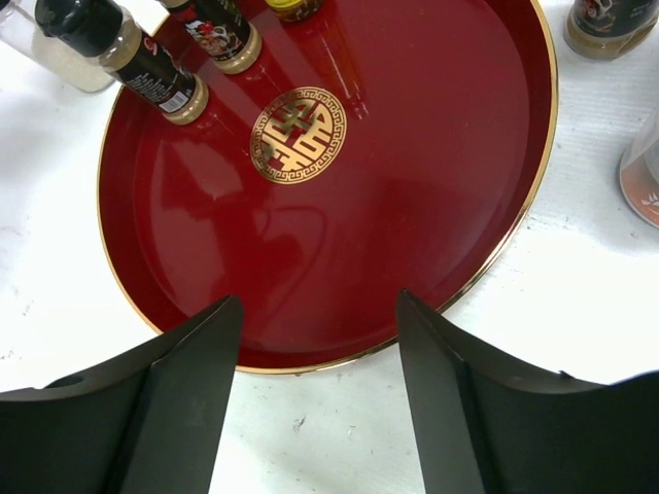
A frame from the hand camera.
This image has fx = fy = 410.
What's the range from the camera to the white-lidded jar at <644, 175>?
Options: 59.2 cm | 31.5 cm | 16.8 cm | 8.9 cm
16.8 cm
What's the range from the camera to the surface at <493, 289>?
Options: 20.8 cm | 14.2 cm
20.8 cm
What's the range from the camera to the surface at <512, 386>?
Options: 6.3 cm | 3.3 cm | 1.7 cm | 0.9 cm
6.3 cm
